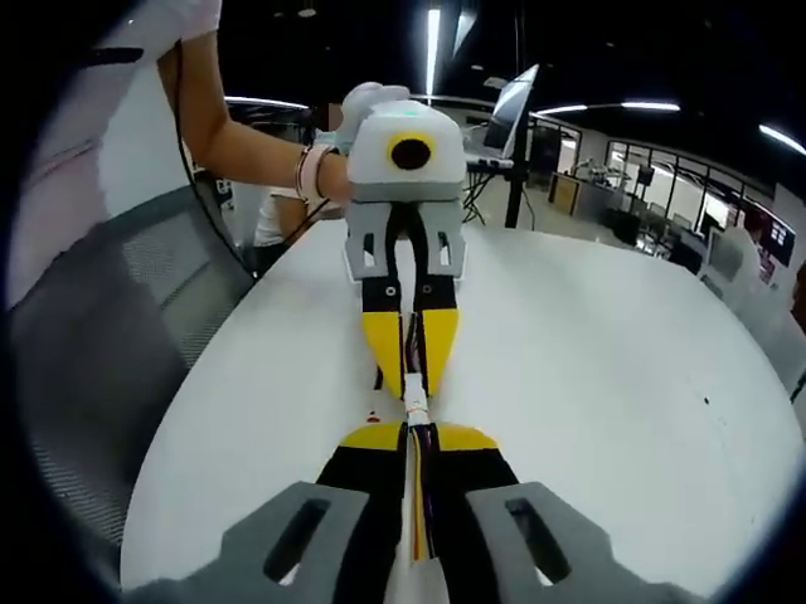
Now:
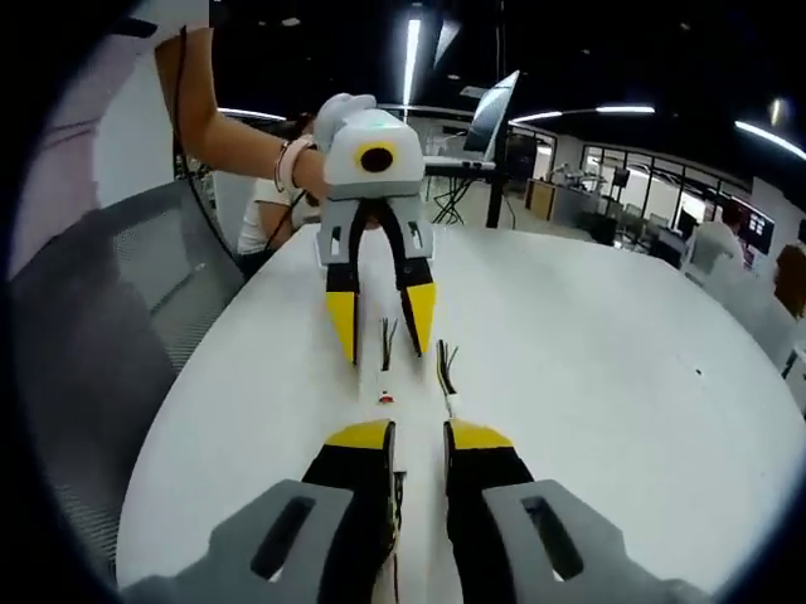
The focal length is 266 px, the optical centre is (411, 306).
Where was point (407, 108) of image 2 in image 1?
[430, 98]
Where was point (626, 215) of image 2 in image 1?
[650, 214]
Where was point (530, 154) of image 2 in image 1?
[555, 147]
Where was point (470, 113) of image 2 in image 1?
[493, 105]
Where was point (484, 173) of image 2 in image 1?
[502, 170]
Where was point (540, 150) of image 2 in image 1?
[565, 143]
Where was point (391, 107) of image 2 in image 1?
[415, 97]
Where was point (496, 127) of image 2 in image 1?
[515, 123]
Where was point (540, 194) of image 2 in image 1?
[564, 189]
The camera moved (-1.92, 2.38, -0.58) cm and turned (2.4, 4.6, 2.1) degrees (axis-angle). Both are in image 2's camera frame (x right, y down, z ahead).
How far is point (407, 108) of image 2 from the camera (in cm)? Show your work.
Same point in image 1: (430, 98)
Lens distortion: too large to triangulate
Estimated depth ≈ 476.5 cm
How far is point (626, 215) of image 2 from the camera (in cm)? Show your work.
Same point in image 1: (650, 214)
Lens distortion: too large to triangulate
Estimated depth ≈ 345.3 cm
